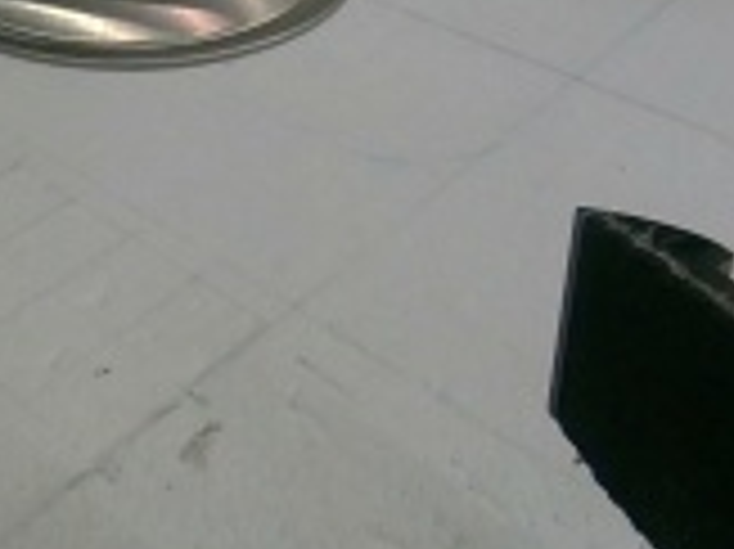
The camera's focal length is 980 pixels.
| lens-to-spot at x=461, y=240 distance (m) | 0.226 |
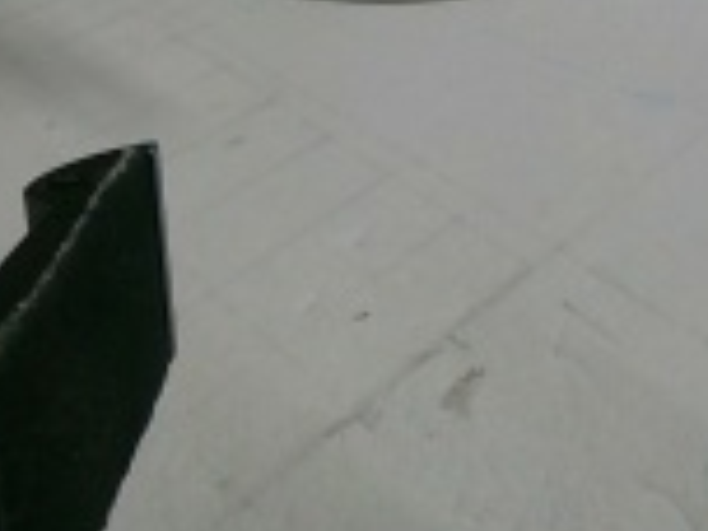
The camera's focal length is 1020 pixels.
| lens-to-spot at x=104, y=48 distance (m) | 0.256 |
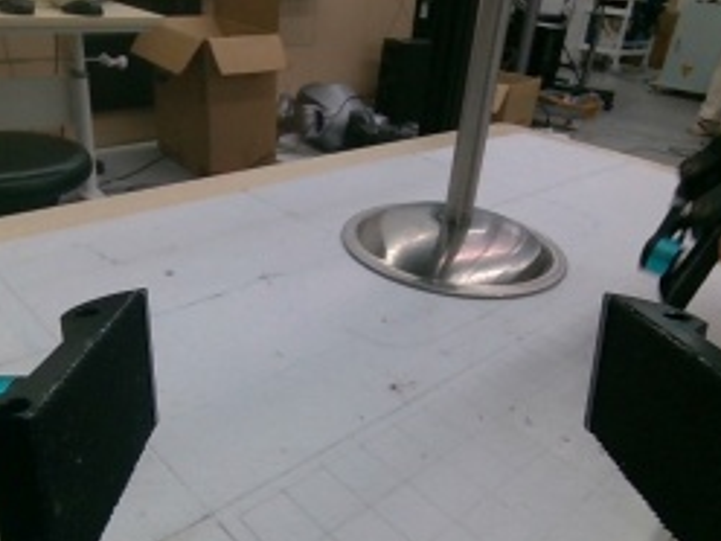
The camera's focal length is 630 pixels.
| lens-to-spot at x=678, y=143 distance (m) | 3.591 |
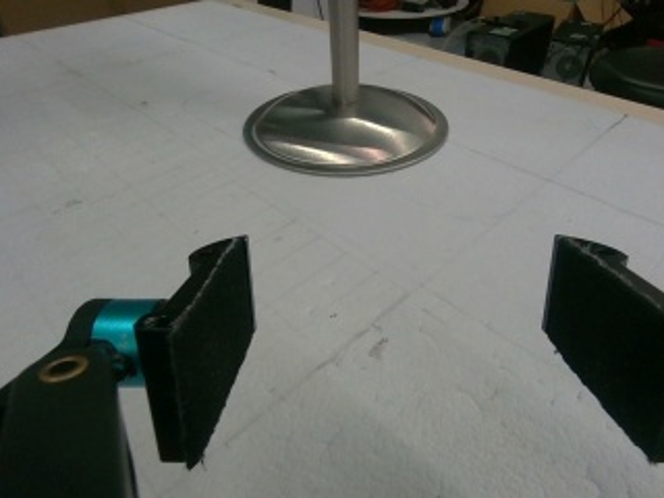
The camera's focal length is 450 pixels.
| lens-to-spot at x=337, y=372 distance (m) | 0.168 |
